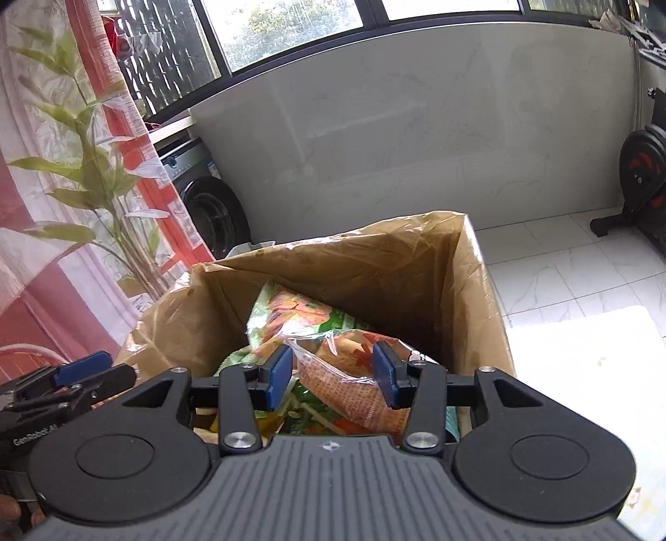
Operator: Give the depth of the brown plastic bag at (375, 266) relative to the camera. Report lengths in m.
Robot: 0.284
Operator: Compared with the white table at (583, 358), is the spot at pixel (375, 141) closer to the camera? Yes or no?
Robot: no
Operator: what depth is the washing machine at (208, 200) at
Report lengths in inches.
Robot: 47.8
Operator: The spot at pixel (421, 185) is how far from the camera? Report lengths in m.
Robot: 1.323
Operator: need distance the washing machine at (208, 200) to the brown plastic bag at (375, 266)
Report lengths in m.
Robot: 1.128
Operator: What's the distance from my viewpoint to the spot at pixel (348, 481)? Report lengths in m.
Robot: 0.046
